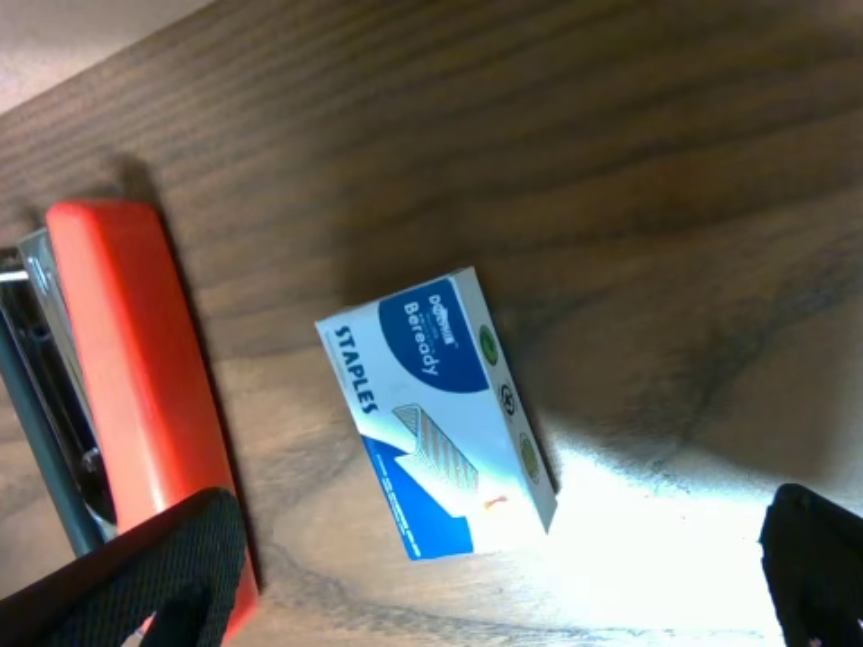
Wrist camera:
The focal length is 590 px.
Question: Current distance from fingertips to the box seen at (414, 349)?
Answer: Roughly 1.3 inches.

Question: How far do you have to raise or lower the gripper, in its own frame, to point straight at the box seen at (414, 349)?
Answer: Up 0.9 inches.

